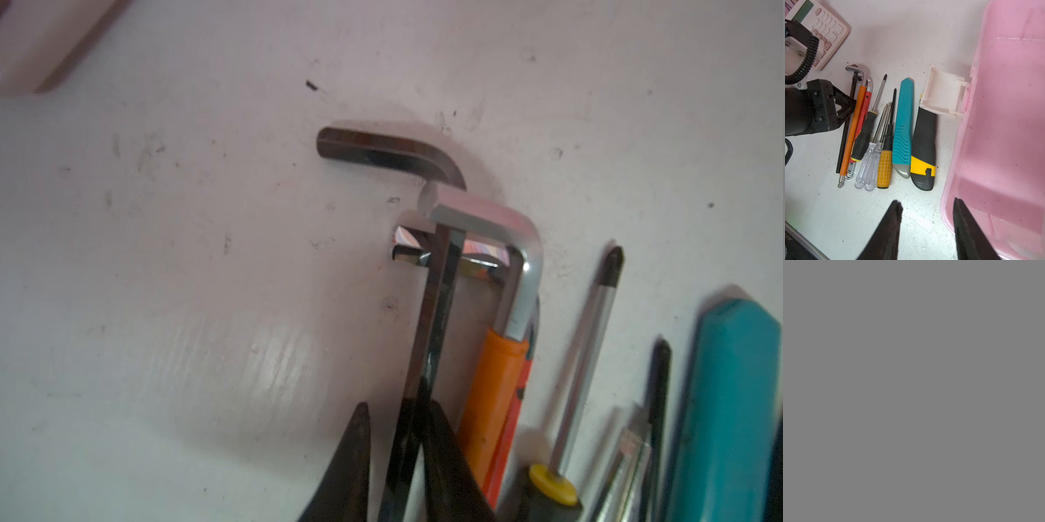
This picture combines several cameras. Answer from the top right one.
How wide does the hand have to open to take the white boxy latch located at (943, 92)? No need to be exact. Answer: roughly 5 centimeters
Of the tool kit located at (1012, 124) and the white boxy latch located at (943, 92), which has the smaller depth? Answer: The closer one is the white boxy latch.
